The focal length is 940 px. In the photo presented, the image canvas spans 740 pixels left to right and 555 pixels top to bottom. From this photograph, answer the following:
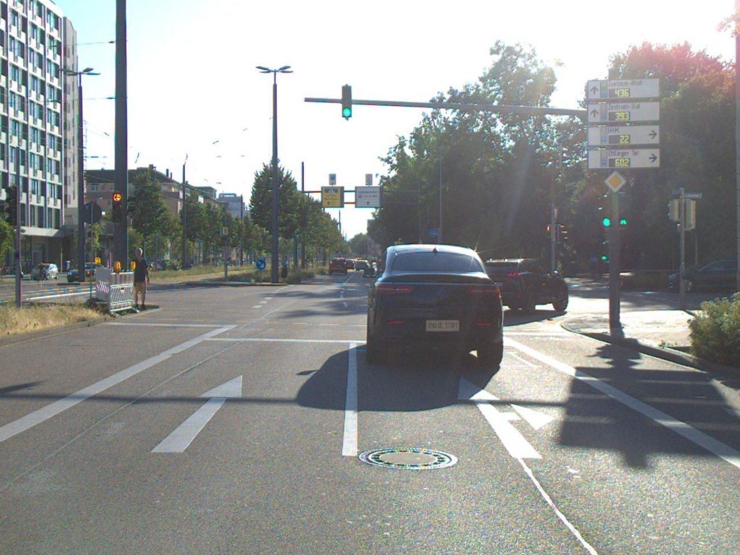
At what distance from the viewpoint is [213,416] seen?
30.2 ft

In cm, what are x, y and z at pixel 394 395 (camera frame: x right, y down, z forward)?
(27, 128, 1073)

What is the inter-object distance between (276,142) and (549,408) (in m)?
47.7

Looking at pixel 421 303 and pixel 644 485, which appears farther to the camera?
pixel 421 303

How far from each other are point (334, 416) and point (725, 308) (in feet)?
25.7

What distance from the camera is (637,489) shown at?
6.61 metres

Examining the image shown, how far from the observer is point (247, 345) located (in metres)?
16.4

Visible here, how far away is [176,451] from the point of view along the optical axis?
298 inches

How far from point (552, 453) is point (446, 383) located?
13.2 ft

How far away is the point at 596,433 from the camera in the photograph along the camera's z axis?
859 centimetres

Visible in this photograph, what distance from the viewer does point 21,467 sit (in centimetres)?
691

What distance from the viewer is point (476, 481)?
21.8 feet

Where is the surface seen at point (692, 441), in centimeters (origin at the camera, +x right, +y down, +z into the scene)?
(279, 135, 822)

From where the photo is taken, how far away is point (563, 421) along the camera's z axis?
9.24m

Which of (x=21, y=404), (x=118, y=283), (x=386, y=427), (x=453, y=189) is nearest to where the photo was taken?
(x=386, y=427)

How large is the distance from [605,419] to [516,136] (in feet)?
227

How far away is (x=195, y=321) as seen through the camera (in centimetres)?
2297

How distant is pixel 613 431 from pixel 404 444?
202 cm

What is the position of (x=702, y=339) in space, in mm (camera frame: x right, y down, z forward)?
(5050, 900, 14436)

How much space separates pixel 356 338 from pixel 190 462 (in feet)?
36.1

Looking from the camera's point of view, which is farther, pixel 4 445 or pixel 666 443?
pixel 666 443

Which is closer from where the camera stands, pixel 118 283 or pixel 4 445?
pixel 4 445

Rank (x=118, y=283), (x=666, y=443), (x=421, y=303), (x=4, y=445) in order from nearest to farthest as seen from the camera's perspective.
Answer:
(x=4, y=445), (x=666, y=443), (x=421, y=303), (x=118, y=283)
